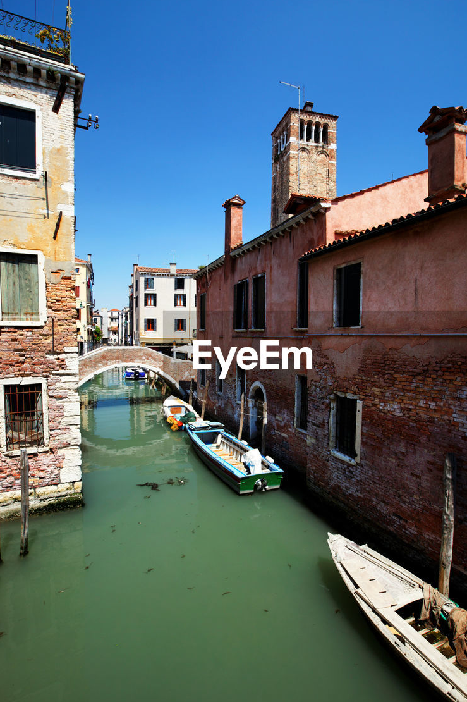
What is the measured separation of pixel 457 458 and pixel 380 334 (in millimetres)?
2390

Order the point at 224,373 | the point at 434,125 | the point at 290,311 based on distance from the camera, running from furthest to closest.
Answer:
1. the point at 224,373
2. the point at 290,311
3. the point at 434,125

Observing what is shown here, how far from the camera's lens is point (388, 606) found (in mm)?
5050

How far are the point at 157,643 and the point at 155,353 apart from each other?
1696cm

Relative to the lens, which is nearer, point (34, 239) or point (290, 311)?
point (34, 239)

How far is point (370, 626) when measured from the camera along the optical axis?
5323mm

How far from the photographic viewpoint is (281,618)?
5.76m

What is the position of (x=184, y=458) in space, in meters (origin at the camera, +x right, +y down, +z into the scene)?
(-1.70, 3.73, 13.90)

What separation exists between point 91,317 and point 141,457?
3152 centimetres

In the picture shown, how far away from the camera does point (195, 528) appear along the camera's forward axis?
28.1 feet

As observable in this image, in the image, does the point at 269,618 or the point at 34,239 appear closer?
the point at 269,618

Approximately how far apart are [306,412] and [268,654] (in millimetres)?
5898

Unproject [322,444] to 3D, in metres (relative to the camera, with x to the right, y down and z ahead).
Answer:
(1.99, 2.08, 8.81)

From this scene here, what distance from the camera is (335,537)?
6.76 m

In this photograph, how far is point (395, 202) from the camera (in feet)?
31.4

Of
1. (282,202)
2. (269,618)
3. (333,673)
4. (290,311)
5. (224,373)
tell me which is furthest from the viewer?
(282,202)

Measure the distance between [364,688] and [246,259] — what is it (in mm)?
11794

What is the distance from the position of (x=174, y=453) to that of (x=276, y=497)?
5669 mm

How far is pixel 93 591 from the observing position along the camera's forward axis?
657 centimetres

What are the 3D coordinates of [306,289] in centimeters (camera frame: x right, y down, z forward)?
(188, -158, 1027)

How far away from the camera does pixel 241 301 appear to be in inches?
574

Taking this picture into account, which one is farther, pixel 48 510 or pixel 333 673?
pixel 48 510

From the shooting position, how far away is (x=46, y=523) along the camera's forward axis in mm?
8586
